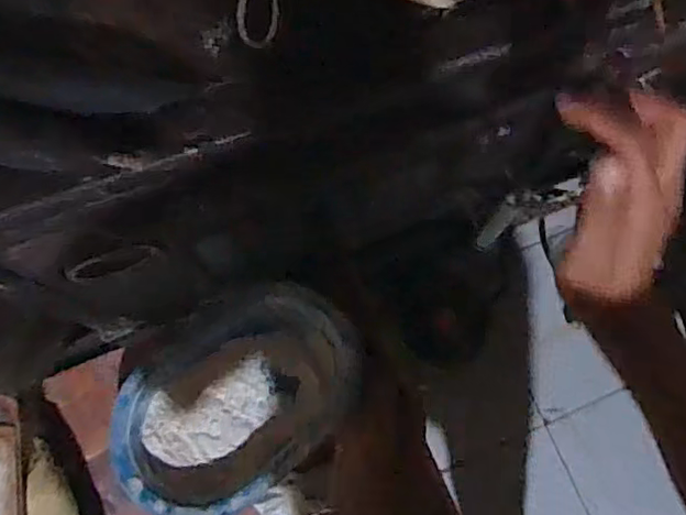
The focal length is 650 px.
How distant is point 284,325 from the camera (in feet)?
3.18

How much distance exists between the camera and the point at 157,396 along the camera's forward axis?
37.55 inches

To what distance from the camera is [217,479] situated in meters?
0.94

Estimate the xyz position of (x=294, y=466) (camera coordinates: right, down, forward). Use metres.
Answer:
(-0.061, 0.266, 0.892)

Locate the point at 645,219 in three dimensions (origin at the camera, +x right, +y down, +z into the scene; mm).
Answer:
(177, -24, 372)

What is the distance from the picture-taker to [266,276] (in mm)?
943

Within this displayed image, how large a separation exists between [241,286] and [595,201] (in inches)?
25.59

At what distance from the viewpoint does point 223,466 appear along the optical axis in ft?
3.11

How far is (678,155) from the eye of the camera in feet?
1.23

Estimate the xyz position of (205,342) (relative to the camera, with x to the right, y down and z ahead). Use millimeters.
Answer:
(-192, 114, 951)

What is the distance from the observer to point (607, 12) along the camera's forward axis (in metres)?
0.54

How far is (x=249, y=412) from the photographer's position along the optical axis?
0.97 m

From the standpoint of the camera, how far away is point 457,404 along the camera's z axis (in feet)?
4.17
